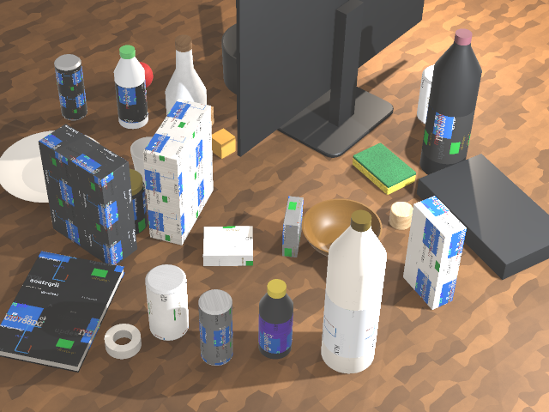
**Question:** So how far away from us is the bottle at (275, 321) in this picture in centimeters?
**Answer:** 170 cm.

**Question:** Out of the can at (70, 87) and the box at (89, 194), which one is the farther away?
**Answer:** The can.

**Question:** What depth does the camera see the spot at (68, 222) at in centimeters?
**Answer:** 192 cm.

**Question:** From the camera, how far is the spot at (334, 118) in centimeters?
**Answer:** 219 cm.

